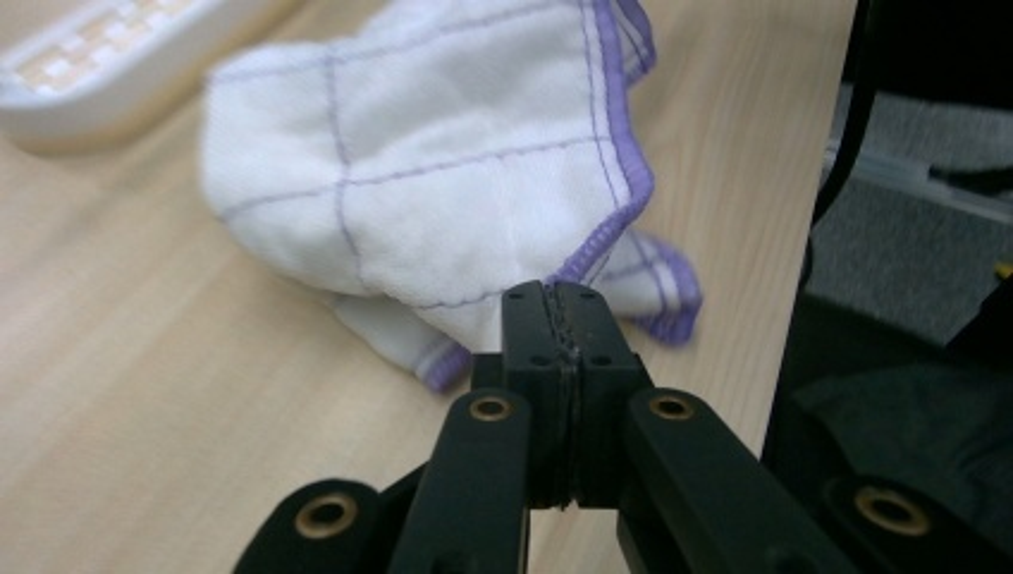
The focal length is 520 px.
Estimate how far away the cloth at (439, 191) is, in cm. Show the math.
Real size ≈ 12.2 cm
Endpoints: (229, 231), (640, 153)
Apparent size = √((640 − 229)² + (231 − 153)²) = 418 px
Depth = focal length × real size / apparent size = 520 × 12.2 / 418 = 15.2 cm
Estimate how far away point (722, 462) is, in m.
0.06
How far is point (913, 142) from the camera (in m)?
1.17
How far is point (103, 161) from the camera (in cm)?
21.1
